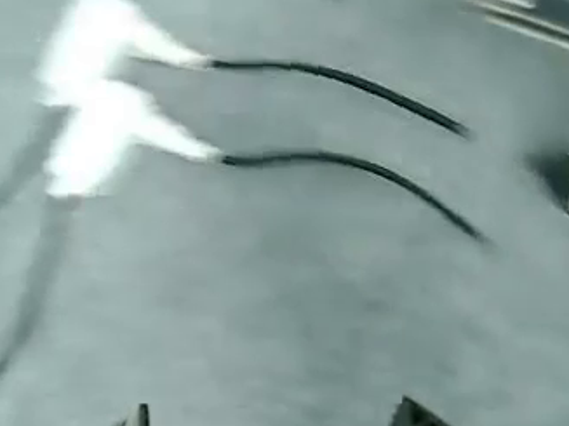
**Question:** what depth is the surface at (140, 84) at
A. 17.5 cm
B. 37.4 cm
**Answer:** B

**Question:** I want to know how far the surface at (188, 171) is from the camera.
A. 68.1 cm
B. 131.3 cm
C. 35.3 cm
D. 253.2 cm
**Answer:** C

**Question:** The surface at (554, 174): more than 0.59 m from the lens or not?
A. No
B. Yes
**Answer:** A

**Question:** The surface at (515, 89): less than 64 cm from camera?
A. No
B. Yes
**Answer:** B

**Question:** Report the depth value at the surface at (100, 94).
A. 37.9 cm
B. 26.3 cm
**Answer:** A

